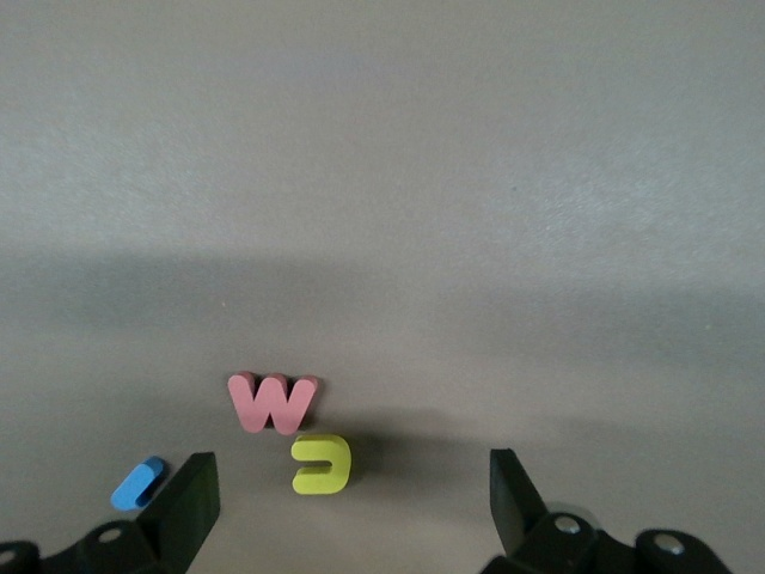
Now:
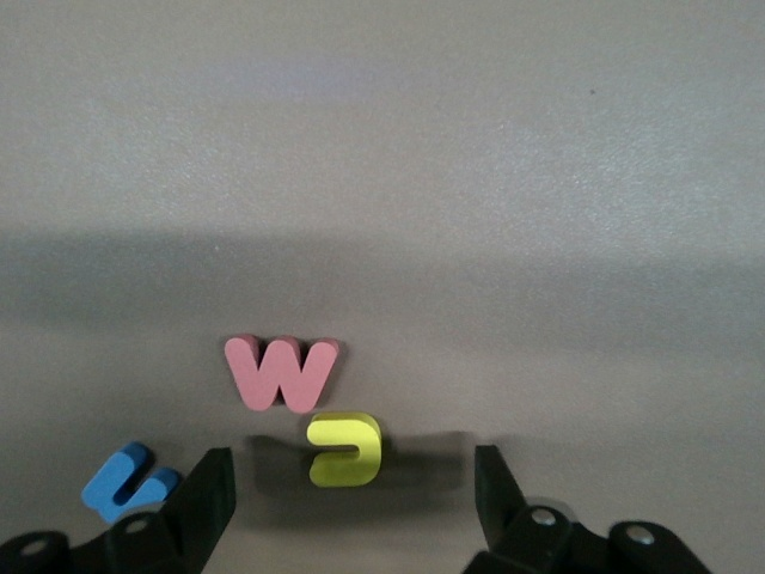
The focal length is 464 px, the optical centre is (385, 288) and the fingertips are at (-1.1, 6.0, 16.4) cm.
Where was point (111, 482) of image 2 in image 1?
[135, 489]
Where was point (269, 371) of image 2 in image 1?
[262, 401]
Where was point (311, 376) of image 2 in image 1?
[295, 406]
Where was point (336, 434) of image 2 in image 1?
[314, 452]
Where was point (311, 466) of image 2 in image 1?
[294, 477]
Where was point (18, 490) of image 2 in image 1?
[59, 494]
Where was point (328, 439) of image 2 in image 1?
[307, 455]
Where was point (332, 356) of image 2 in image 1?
[311, 391]
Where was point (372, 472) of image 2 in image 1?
[342, 483]
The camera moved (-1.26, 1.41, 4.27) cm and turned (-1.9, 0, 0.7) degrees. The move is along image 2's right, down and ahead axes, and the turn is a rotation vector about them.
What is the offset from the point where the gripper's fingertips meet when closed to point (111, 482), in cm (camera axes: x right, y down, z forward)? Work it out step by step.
Match in image 1: (135, 489)
Lens distortion: small
Corrected for the turn = (135, 489) rotated by (1.9, 0, -0.7) degrees = (141, 474)
Disparity in x = 141 − 111 = 30 px
Pixels from centre = 141 − 385 = -244 px
Depth = (focal length × move right − pixels from centre × move ahead) ÷ disparity = (464 × (-1.26) − (-244) × 4.27) ÷ 30 = (-584.64 − (-1041.88)) ÷ 30 = 457.24 ÷ 30 = 15.2 cm
Right of the camera = (x − centre x) × depth ÷ focal length = (111 − 385) × 15.2 ÷ 464 = -9.0 cm
Down from the camera = (y − centre y) × depth ÷ focal length = (482 − 288) × 15.2 ÷ 464 = 6.4 cm
Offset = (right, down, depth) − fingertips = (-9.0, 6.4, 15.2) − (-1.1, 6.0, 16.4) = (-7.9, 0.4, -1.2) cm
Is that point where the fingertips would close? no
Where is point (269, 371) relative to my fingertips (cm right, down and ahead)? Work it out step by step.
Match in image 1: (262, 401)
Lens distortion: small
Corrected for the turn = (262, 401) rotated by (1.9, 0, -0.7) degrees = (264, 386)
Disparity in y = 386 − 371 = 15 px
Pixels from centre = 386 − 288 = 98 px
Depth = (focal length × move down − pixels from centre × move ahead) ÷ disparity = (464 × 1.41 − 98 × 4.27) ÷ 15 = (654.24 − 418.46) ÷ 15 = 235.78 ÷ 15 = 15.7 cm
Right of the camera = (x − centre x) × depth ÷ focal length = (269 − 385) × 15.7 ÷ 464 = -3.9 cm
Down from the camera = (y − centre y) × depth ÷ focal length = (371 − 288) × 15.7 ÷ 464 = 2.8 cm
Offset = (right, down, depth) − fingertips = (-3.9, 2.8, 15.7) − (-1.1, 6.0, 16.4) = (-2.8, -3.2, -0.7) cm
Is that point where the fingertips would close? no
